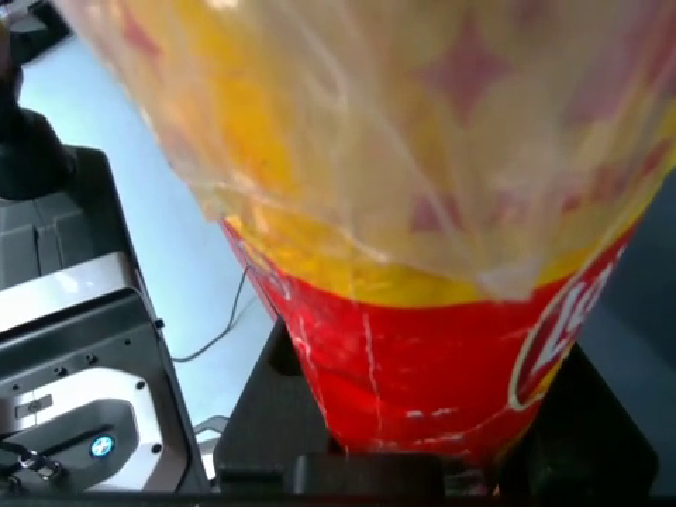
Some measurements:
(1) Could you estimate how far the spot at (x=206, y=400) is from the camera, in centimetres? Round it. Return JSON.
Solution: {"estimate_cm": 129}
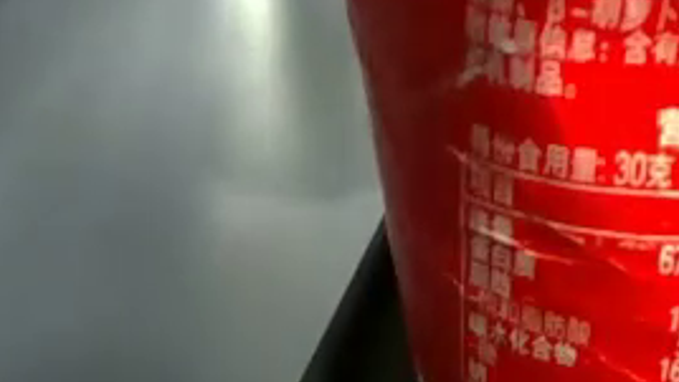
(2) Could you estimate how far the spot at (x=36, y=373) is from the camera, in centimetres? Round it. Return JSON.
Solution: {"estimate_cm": 23}
